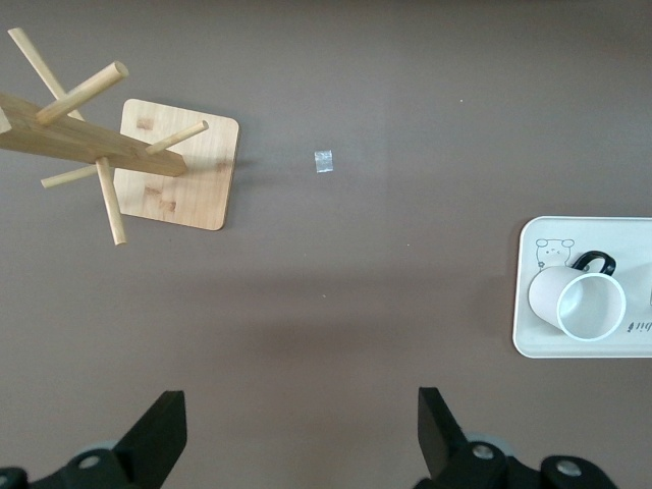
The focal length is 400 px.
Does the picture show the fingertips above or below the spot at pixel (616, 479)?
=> above
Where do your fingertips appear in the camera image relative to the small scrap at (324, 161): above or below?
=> below
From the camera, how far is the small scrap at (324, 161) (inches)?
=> 22.5 in
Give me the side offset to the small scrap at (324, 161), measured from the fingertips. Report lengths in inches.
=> 0.1 in right
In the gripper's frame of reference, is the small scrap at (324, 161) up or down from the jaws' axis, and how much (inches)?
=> 6.0 in up
